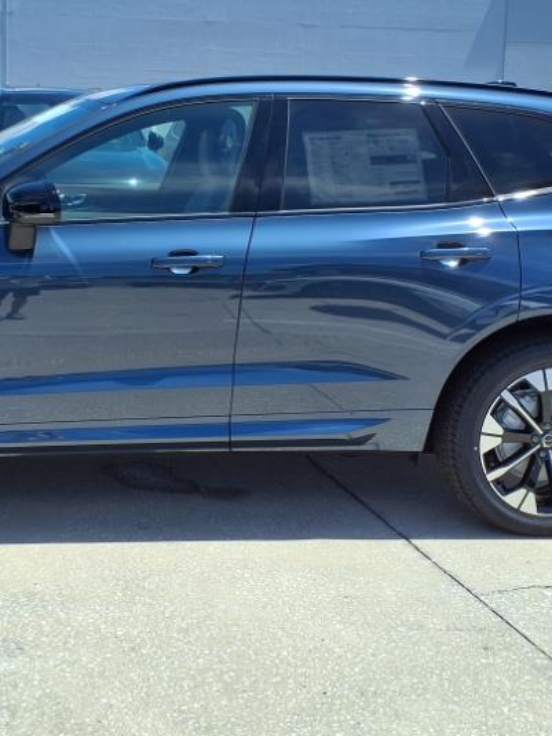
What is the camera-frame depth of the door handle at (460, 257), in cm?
389.0
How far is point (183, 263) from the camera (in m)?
3.765
